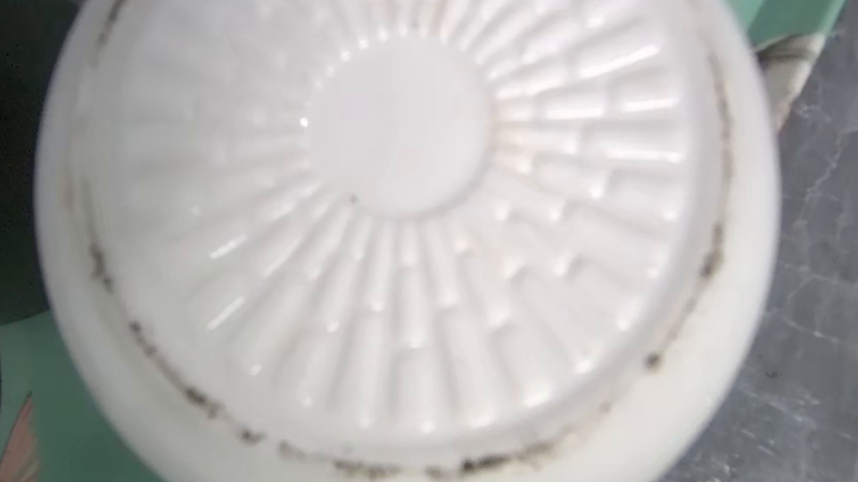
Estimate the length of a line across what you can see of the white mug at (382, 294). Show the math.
Actual span: about 8.3 cm
Opposite edges: (133, 449), (755, 65)
Apparent span = sqrt((755 - 133)^2 + (449 - 65)^2) = 731 px
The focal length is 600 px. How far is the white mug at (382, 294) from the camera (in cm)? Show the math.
Depth = focal length * actual span / apparent span = 600 * 8.3 / 731 = 6.8 cm
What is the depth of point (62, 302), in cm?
6.7
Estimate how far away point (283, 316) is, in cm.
6.5
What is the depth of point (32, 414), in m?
0.149
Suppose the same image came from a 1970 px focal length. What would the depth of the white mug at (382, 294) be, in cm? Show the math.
Depth = focal length * actual span / apparent span = 1970 * 8.3 / 731 = 22.4 cm
